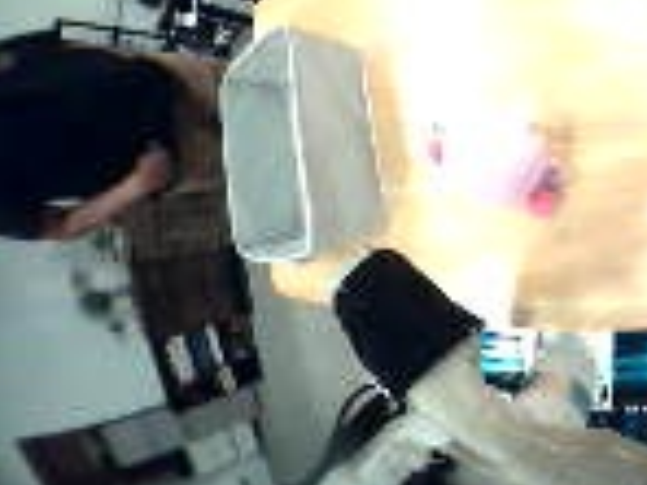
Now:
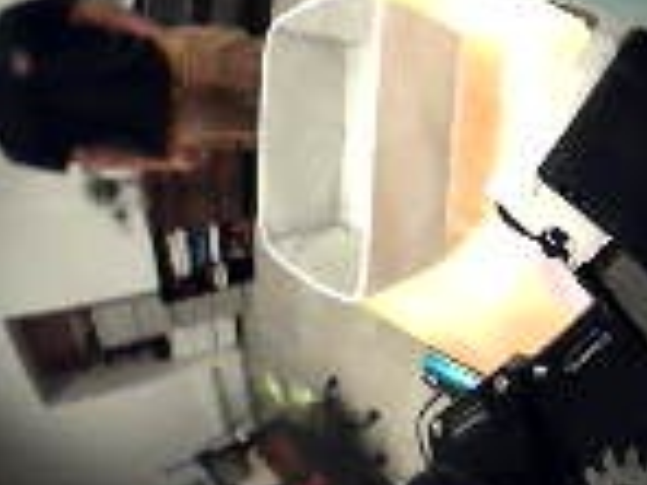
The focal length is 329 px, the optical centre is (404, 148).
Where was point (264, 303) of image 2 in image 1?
[278, 396]
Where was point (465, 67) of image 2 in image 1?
[369, 71]
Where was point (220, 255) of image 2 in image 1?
[223, 357]
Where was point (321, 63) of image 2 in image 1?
[266, 104]
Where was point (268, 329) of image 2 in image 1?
[287, 423]
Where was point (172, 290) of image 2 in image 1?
[180, 399]
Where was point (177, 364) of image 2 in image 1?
[200, 479]
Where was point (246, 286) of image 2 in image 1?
[257, 386]
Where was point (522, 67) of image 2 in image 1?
[404, 56]
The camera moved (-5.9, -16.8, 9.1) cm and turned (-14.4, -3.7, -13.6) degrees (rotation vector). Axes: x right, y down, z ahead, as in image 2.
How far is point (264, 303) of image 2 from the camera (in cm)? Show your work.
Match in image 1: (278, 396)
Lens distortion: too large to triangulate
Estimated depth ≈ 249.0 cm
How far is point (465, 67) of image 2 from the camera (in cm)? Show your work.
Match in image 1: (369, 71)
Lens distortion: small
With the camera's turn undone = (369, 71) rotated by (14.4, 3.7, 13.6) degrees = (419, -27)
Disparity in y = -27 − 67 = -94 px
Pixels from centre = -27 − 148 = -175 px
Depth = (focal length × move down − pixels from centre × move ahead) ÷ disparity = (329 × (-16.8) − (-175) × 9.1) ÷ (-94) = (-5527.2 − (-1592.5)) ÷ (-94) = -3934.7 ÷ (-94) = 41.9 cm
